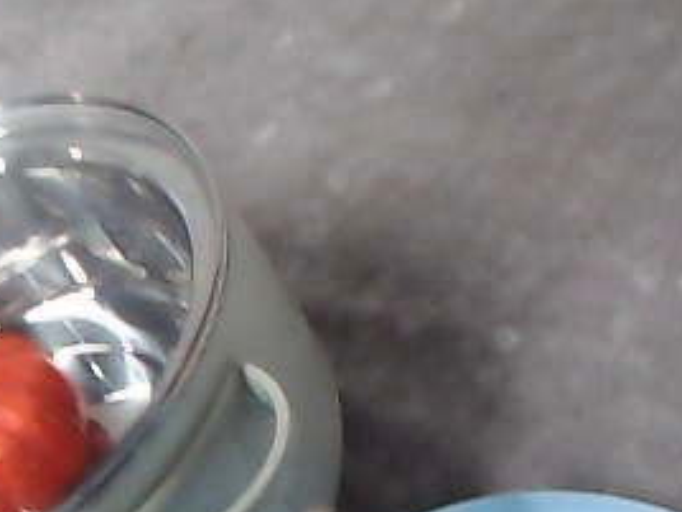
**closer one? the spot at pixel x=299, y=217 / the spot at pixel x=566, y=383
(1) the spot at pixel x=299, y=217 (2) the spot at pixel x=566, y=383**
(2) the spot at pixel x=566, y=383

**closer one? the spot at pixel x=596, y=72 / the spot at pixel x=8, y=146
(1) the spot at pixel x=596, y=72 (2) the spot at pixel x=8, y=146**
(2) the spot at pixel x=8, y=146

**Is the spot at pixel x=309, y=197 in excess of 50 inches from the lens?
(1) Yes (2) No**
(2) No

